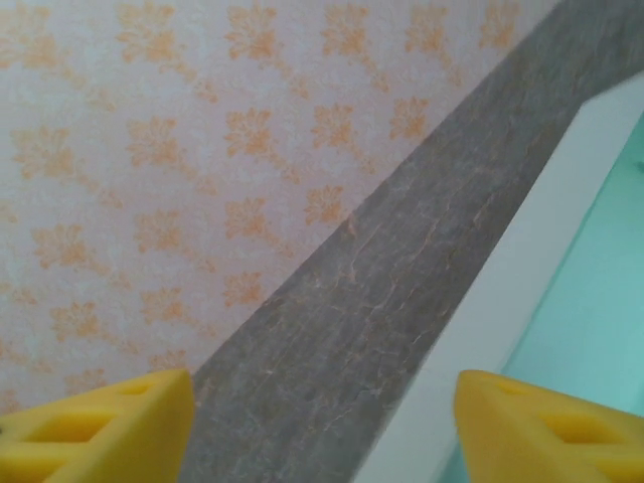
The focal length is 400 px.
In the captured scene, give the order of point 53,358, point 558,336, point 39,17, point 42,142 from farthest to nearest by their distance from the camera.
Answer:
point 53,358 → point 42,142 → point 39,17 → point 558,336

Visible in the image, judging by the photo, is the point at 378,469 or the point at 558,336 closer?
the point at 378,469

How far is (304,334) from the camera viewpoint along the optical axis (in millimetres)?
423

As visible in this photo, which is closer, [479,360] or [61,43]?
[479,360]

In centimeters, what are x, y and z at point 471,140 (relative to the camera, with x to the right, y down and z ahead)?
(16.6, -11.0, 42.4)

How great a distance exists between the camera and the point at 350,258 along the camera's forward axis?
0.446 metres

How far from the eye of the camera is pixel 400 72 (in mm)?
438

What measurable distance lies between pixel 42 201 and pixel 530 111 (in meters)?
0.485

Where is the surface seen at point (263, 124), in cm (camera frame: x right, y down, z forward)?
(-5.7, -12.4, 41.4)

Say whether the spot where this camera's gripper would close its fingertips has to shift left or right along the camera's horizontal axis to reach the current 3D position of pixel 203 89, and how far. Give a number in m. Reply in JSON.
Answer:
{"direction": "left", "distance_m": 0.111}

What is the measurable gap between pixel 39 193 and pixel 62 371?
0.221m

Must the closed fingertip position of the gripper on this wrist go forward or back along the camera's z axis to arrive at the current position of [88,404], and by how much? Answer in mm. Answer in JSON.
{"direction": "back", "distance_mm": 20}

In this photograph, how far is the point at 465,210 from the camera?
37.3cm

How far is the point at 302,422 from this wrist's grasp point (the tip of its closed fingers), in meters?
0.294

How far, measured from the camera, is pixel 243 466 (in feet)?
1.228

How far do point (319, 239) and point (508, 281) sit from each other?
370mm

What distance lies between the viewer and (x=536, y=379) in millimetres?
152

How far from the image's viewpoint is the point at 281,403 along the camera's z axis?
389mm

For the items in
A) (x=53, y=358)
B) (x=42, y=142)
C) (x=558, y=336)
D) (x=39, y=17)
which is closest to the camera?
(x=558, y=336)

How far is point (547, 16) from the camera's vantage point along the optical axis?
460mm

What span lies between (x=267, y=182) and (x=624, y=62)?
0.354 m

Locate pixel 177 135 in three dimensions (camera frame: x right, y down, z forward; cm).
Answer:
(-13.9, -10.6, 39.2)

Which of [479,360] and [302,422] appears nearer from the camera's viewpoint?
[479,360]

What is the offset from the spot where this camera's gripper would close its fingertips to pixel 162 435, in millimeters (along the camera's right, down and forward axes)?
(-32, 4, -14)

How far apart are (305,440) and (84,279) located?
11.28 inches

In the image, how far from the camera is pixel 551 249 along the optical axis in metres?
0.126

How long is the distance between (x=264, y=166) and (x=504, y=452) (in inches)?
15.53
